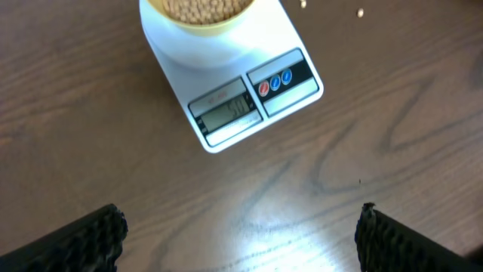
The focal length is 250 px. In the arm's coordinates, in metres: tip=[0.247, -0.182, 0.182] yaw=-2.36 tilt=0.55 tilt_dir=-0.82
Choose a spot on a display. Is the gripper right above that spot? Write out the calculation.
Display: at (234, 109)
Where the gripper would land: (239, 181)
Gap right in the image ≈ -0.007 m
Gap up in the image ≈ 0.080 m
Image right, in the arm's axes = (cos(yaw), sin(yaw)) = (cos(-2.36), sin(-2.36)) = (-0.710, -0.704)
Image up, in the arm's axes = (-sin(yaw), cos(yaw)) = (0.704, -0.710)
Move = gap right · image right + gap up · image up = -0.007 · (-0.710, -0.704) + 0.080 · (0.704, -0.710) = (0.061, -0.052) m
New position = tip + move = (0.247, -0.182) + (0.061, -0.052) = (0.308, -0.234) m
Distance to move = √(0.061² + (-0.052)²) = 0.080 m
Lined up (within 0.02 m)? 0.080 ≥ 0.02, so no
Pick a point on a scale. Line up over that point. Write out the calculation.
Scale: at (242, 75)
Where the gripper would land: (239, 181)
Gap right in the image ≈ 0.002 m
Gap up in the image ≈ 0.117 m
Image right, in the arm's axes = (cos(yaw), sin(yaw)) = (cos(-2.36), sin(-2.36)) = (-0.710, -0.704)
Image up, in the arm's axes = (-sin(yaw), cos(yaw)) = (0.704, -0.710)
Move = gap right · image right + gap up · image up = 0.002 · (-0.710, -0.704) + 0.117 · (0.704, -0.710) = (0.081, -0.084) m
New position = tip + move = (0.247, -0.182) + (0.081, -0.084) = (0.328, -0.266) m
Distance to move = √(0.081² + (-0.084)²) = 0.117 m
Lined up to begin with (within 0.02 m)? 0.117 ≥ 0.02, so no
